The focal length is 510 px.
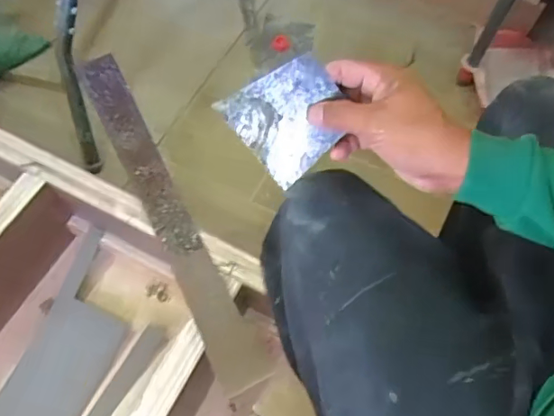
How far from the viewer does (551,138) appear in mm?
554

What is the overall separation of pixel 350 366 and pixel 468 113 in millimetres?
930

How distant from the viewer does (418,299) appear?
0.451m

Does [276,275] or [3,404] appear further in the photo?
[3,404]

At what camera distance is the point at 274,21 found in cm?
119.8

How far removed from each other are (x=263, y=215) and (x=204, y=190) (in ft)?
0.441

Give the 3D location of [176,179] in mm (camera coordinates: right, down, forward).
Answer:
(-208, -59, 1052)

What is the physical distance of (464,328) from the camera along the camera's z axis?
442 millimetres

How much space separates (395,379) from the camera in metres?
0.411

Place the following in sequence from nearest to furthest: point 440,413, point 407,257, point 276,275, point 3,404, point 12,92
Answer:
point 440,413 < point 407,257 < point 276,275 < point 3,404 < point 12,92

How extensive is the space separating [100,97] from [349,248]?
352 mm

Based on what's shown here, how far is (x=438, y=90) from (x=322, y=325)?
90.7 cm

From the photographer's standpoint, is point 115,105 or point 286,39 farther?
point 286,39

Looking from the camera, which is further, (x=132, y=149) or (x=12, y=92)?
(x=12, y=92)

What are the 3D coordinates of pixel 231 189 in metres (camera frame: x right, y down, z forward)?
(-0.094, -0.039, 1.063)

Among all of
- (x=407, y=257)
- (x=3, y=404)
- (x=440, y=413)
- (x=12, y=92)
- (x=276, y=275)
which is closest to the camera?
(x=440, y=413)

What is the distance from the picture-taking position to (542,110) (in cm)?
56.6

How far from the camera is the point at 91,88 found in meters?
0.607

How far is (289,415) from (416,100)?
0.334m

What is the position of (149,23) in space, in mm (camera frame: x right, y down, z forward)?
(-279, -403, 1113)

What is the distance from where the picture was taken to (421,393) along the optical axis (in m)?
0.406

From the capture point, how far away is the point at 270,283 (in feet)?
1.930

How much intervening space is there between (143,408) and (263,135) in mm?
324
